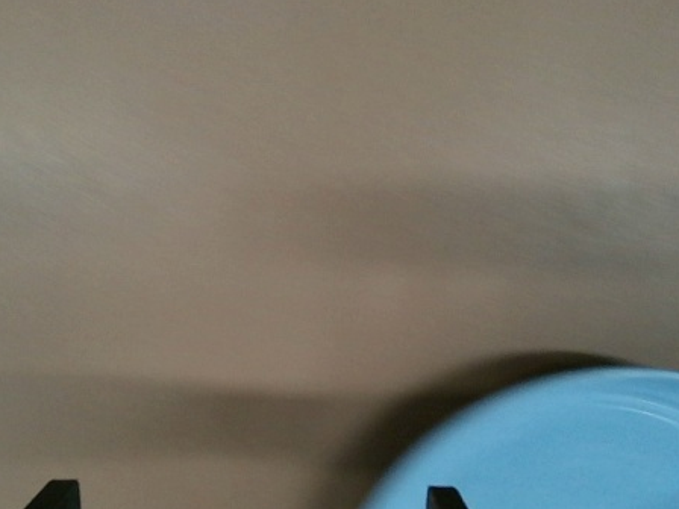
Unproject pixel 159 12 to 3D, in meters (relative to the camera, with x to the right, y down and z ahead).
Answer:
(-0.062, -0.083, 0.203)

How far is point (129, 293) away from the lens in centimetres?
21.1

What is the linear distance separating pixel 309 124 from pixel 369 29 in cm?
3.8

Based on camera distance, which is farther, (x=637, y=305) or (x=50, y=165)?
(x=637, y=305)

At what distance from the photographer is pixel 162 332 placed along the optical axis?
213 millimetres

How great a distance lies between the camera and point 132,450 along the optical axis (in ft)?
0.71

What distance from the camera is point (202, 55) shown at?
0.673 feet

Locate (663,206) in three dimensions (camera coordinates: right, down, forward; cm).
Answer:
(11.7, -1.7, 22.4)

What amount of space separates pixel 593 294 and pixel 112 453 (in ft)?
0.63

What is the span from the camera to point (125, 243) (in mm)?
209

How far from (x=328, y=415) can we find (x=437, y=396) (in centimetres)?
4.2

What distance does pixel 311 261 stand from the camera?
21.5 cm

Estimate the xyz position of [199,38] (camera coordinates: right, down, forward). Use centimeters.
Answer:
(-4.9, -7.5, 20.5)

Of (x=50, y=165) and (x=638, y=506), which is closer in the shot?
(x=50, y=165)

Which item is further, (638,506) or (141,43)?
(638,506)

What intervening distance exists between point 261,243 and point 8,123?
0.326 feet

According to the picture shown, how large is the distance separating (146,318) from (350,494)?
0.343 ft

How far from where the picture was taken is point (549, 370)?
0.746ft

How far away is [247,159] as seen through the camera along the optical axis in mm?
210

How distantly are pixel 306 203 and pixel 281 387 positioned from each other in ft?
0.23

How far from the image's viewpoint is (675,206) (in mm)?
224
